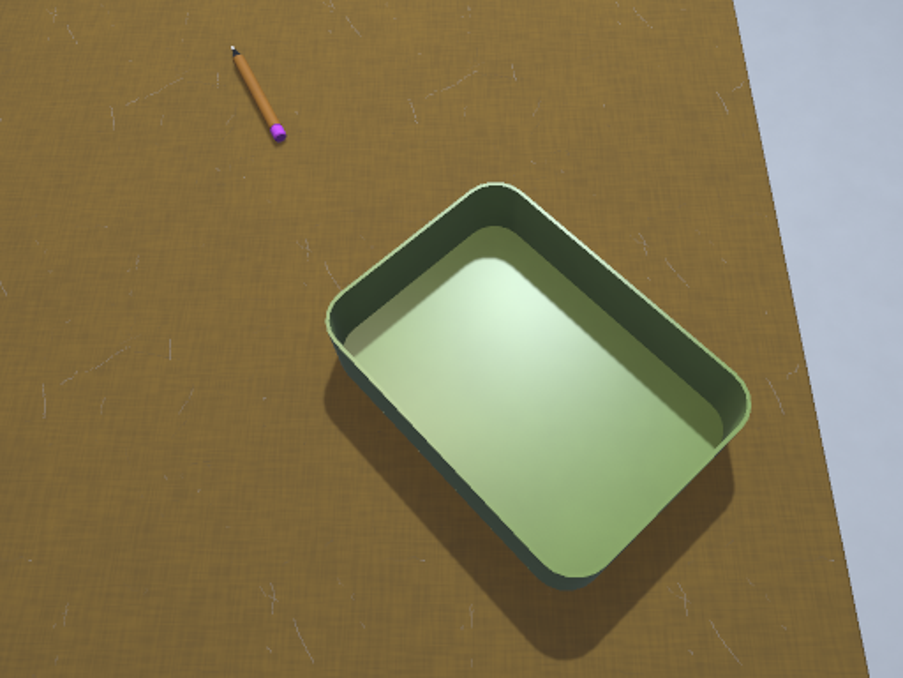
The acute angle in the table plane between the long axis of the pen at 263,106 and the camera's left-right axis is 63 deg.
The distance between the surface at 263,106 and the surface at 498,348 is 27 cm.
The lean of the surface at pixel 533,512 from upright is 90 deg.
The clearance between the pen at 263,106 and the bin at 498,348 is 16 cm.
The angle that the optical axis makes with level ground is 65 deg.
